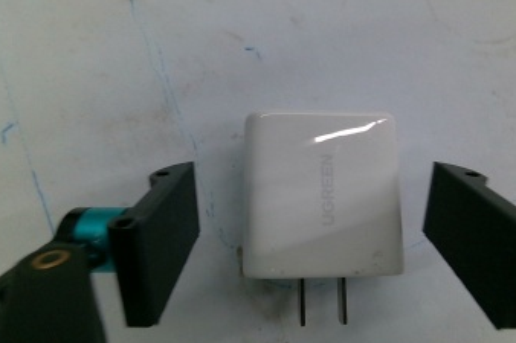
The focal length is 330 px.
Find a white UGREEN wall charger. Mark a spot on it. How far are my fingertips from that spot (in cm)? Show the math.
Where the fingertips would meet: at (310, 201), depth ≈ 11.4 cm
White UGREEN wall charger: at (324, 218), depth ≈ 9.5 cm
Ahead = object depth - fingertip depth = 9.5 - 11.4 = -1.9 cm
Right of the fingertips ≈ 0.2 cm
Down from the fingertips ≈ 0.4 cm
Straight-line distance = √(ahead² + right² + down²) = √((-1.9)² + 0.2² + 0.4²) = 2.0 cm
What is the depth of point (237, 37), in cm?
12.9
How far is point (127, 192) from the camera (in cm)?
11.7
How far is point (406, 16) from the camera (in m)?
0.136
